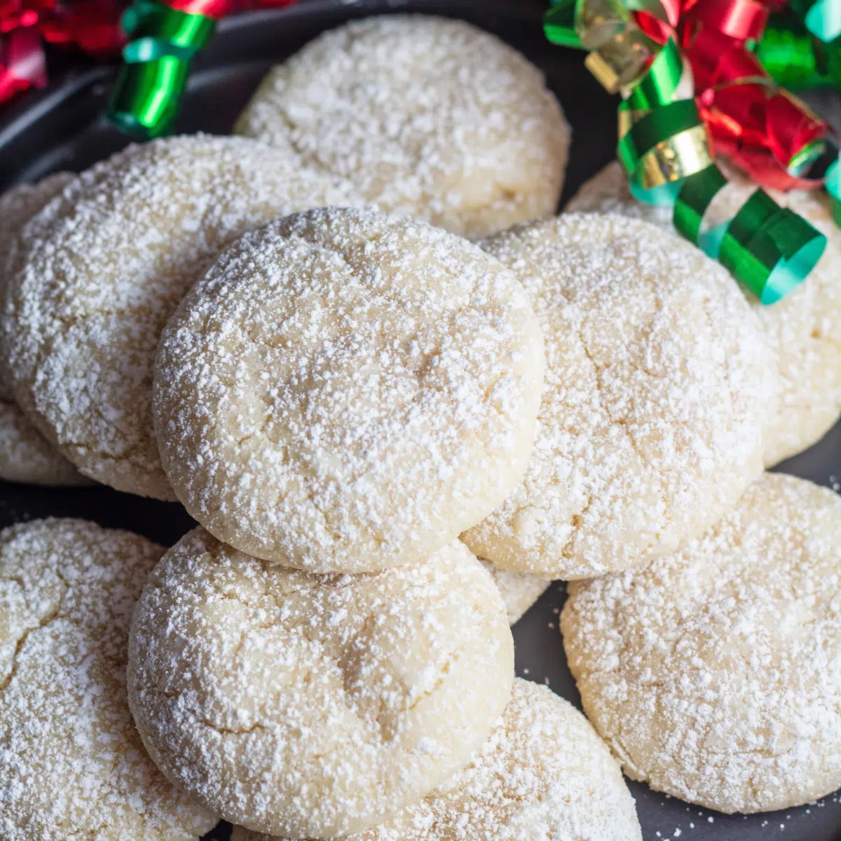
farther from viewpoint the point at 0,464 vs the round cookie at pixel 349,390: point at 0,464
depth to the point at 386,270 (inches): 8.1
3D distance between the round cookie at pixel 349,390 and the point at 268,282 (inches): 1.0
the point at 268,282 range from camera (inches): 8.2
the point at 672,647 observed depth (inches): 8.5
